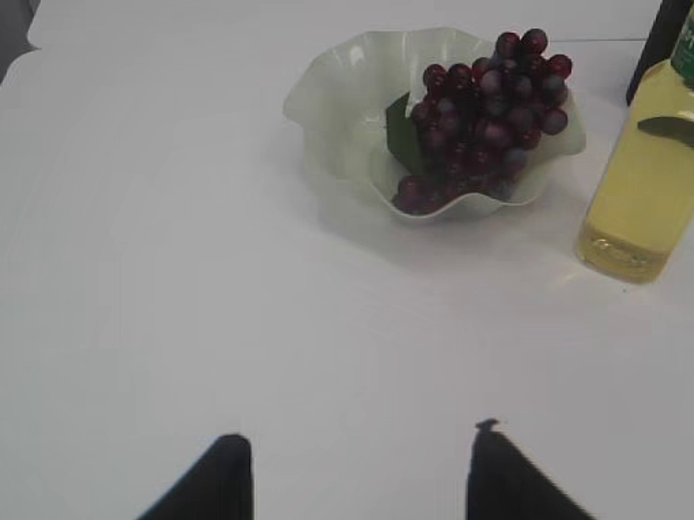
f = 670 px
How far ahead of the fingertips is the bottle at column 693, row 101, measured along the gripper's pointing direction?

Approximately 27.2 cm.

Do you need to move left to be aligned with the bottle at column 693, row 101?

No

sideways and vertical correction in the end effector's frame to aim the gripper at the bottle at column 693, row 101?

Right by 17.8 cm; up by 4.5 cm.

